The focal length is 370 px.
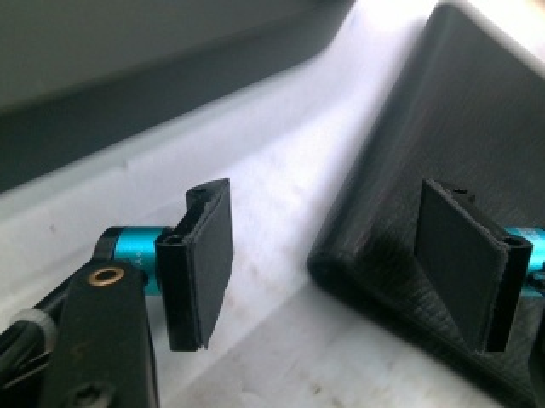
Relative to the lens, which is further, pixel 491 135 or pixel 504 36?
pixel 504 36

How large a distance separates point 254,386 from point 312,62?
0.129 metres

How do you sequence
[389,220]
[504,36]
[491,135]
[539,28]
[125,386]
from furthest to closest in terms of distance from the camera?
1. [539,28]
2. [504,36]
3. [491,135]
4. [389,220]
5. [125,386]

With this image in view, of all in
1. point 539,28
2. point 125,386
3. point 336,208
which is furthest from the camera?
point 539,28

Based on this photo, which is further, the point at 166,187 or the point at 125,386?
the point at 166,187

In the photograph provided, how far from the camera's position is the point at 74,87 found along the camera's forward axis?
0.083m

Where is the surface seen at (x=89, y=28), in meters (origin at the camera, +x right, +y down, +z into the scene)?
(-0.060, -0.058, 0.125)

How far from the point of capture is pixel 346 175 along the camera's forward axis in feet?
0.447

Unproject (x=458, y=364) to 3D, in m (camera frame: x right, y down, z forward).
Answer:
(0.058, 0.050, 0.111)

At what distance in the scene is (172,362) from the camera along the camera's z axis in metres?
0.091

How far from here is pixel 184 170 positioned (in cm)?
11.6

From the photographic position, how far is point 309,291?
11.1cm

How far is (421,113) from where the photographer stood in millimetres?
146

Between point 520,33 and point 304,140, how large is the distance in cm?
22.4

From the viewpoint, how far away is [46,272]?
91mm

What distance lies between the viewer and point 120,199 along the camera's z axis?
4.13 inches

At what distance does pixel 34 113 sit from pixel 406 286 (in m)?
0.099

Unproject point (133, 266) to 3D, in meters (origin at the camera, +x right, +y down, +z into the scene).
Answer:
(-0.025, 0.011, 0.068)

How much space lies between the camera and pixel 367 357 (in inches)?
4.23

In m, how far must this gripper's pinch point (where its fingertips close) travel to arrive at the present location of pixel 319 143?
0.041

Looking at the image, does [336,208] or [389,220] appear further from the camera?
[336,208]

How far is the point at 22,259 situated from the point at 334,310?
83mm

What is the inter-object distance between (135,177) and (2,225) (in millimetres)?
33

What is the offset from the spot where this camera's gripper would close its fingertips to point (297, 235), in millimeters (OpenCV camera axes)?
(-8, 3, 6)

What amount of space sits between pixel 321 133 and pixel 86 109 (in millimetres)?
82

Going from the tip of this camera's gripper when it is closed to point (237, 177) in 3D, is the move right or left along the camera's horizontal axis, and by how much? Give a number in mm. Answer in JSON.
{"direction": "left", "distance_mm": 27}

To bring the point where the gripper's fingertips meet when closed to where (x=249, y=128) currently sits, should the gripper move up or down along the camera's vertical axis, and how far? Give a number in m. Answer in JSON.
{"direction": "up", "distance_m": 0.034}
